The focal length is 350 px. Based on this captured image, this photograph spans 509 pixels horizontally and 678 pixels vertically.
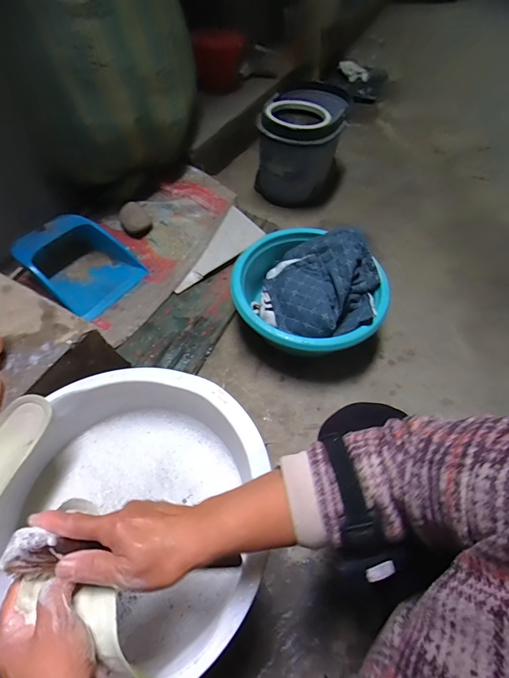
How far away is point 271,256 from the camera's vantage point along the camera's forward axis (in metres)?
1.013

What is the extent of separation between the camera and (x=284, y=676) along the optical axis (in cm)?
61.8

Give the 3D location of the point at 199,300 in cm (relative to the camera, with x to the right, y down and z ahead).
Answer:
(-16.2, -11.1, 103.3)

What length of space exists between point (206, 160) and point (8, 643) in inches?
59.59

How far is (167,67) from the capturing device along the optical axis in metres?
1.051

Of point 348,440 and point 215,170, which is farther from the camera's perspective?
point 215,170

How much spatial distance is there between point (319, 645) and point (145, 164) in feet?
4.173

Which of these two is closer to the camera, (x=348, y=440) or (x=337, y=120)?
(x=348, y=440)

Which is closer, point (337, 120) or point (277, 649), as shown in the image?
point (277, 649)

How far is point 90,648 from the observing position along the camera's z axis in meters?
0.266

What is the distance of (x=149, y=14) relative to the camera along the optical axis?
0.951 metres

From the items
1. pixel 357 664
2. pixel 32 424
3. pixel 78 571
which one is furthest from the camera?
pixel 357 664

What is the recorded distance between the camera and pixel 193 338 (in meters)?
0.960

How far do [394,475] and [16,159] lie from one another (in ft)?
3.323

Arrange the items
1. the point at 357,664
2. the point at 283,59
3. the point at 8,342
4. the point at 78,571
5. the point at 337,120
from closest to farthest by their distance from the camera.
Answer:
the point at 78,571 → the point at 8,342 → the point at 357,664 → the point at 337,120 → the point at 283,59

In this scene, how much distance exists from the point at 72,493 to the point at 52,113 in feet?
2.838

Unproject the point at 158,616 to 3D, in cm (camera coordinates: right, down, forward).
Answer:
(-12.2, 35.2, 44.5)

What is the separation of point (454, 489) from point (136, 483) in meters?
0.445

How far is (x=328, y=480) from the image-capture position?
1.014 ft

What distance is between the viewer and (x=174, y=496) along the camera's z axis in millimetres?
523

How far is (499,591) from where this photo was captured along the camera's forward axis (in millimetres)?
192

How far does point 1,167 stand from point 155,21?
589 mm

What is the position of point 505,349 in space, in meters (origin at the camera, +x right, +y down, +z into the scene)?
(0.835, 0.036, 1.175)
